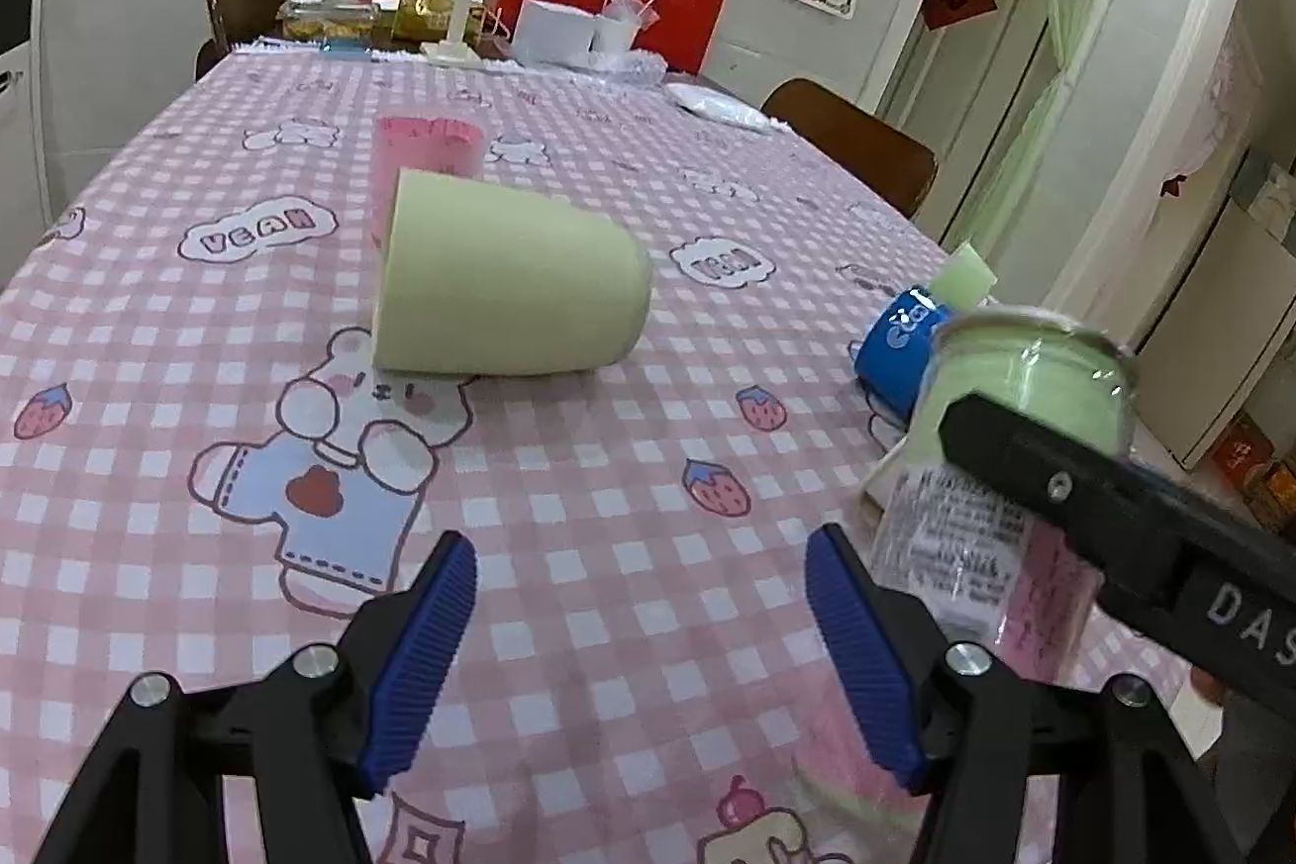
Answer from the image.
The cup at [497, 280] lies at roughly 20.9 centimeters from the camera.
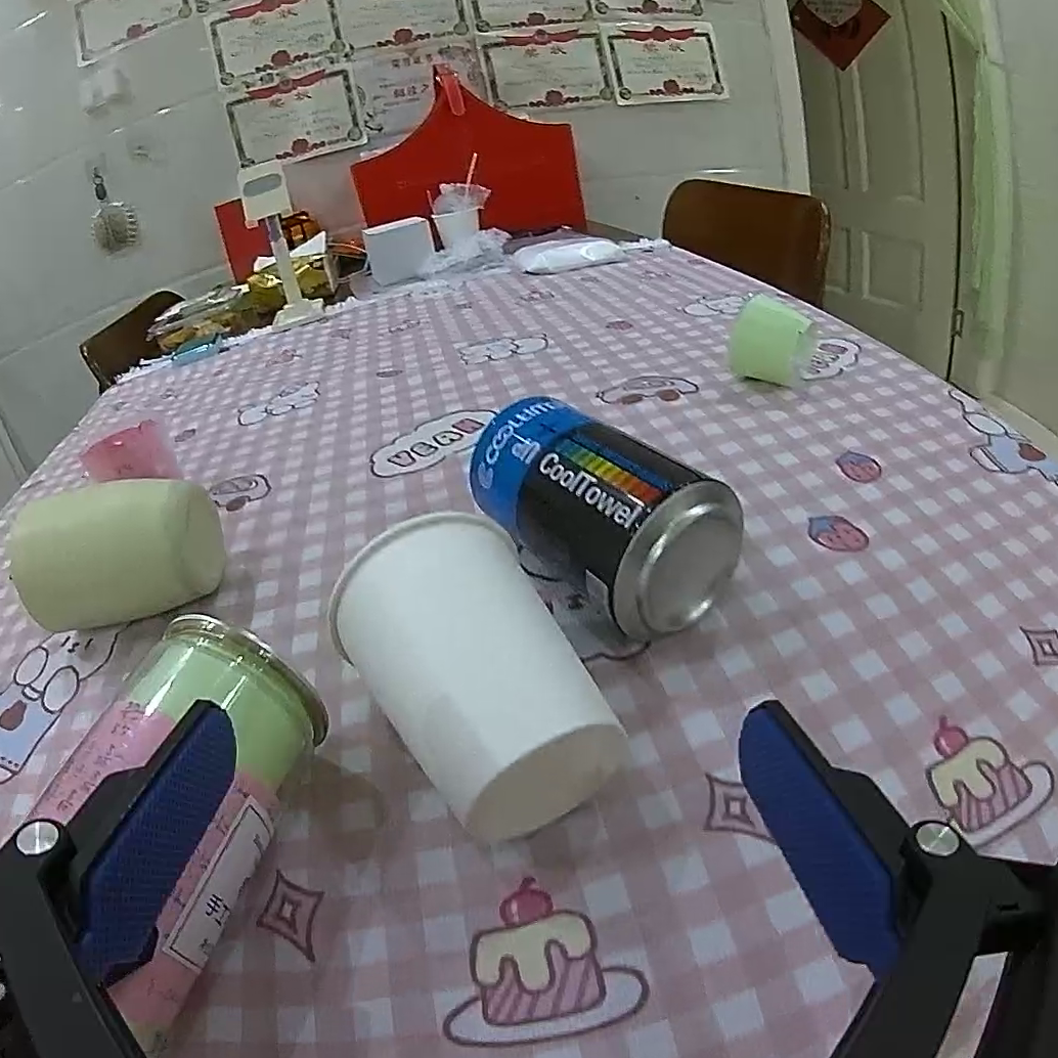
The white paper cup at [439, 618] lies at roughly 18.4 centimeters from the camera.
